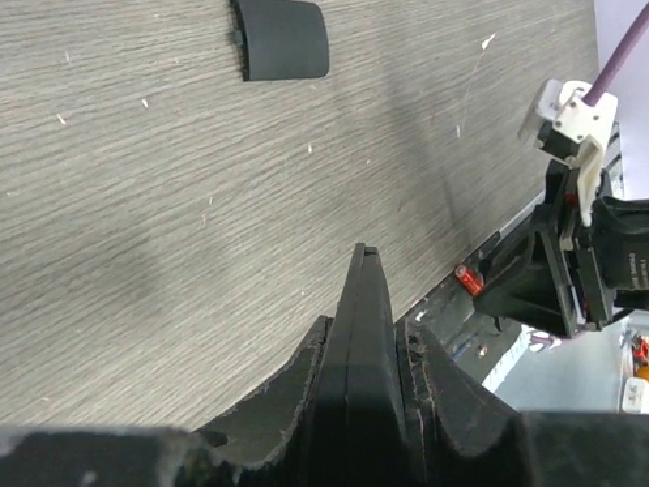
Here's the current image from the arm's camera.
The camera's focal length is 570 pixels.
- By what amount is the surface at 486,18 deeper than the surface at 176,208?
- 193 millimeters
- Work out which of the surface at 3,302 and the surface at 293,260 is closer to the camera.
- The surface at 3,302
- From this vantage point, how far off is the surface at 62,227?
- 219 millimeters
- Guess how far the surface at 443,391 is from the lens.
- 91 millimeters
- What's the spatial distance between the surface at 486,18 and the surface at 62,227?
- 365 millimeters
